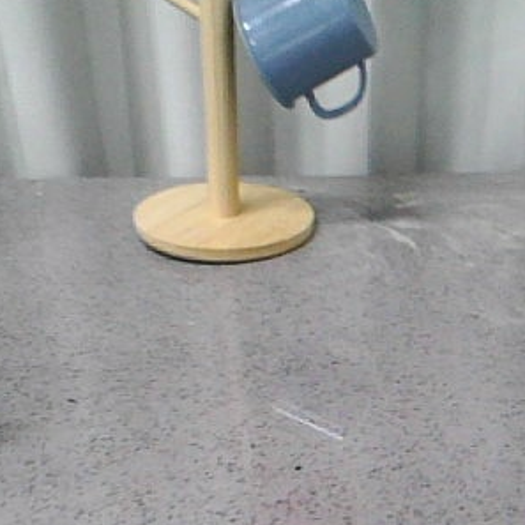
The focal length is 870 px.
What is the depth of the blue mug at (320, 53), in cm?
54.5
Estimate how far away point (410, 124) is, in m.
0.747
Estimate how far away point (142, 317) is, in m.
0.505
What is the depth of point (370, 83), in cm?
72.5
